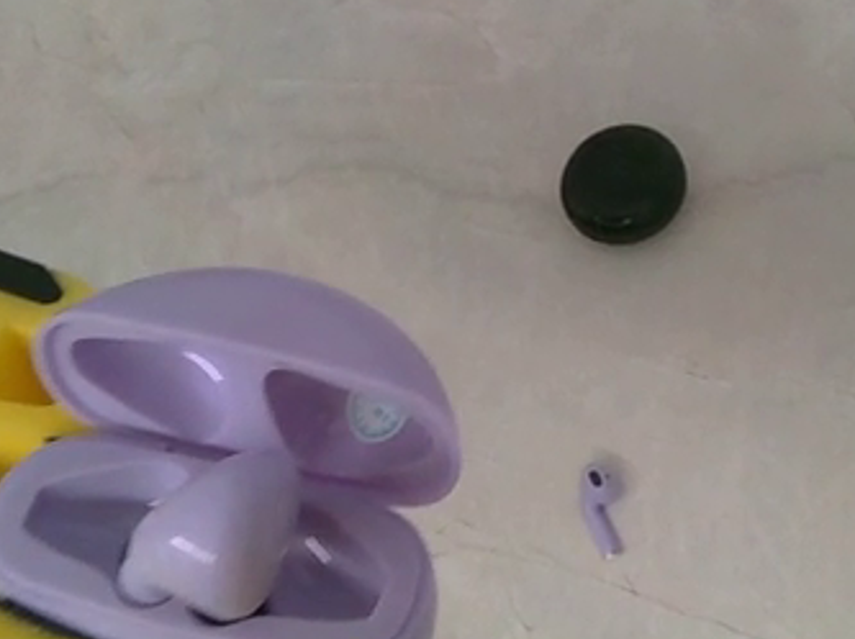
In terms of real-world dimensions, which object is larger, the earbud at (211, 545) or the small round black disc?
The small round black disc.
If you start at the earbud and move toward the case at (193, 368) in the picture, do you go down or up?
Up.
For the earbud at (211, 545) to reach the location of the small round black disc at (622, 175), what distances along the camera's left/right, up/down and forward/back are needed? A rough figure will do.
3 in to the right, 3 in up, 12 in forward.
Looking at the picture, would you say the small round black disc is left or right of the case at (193, 368)?
Right.
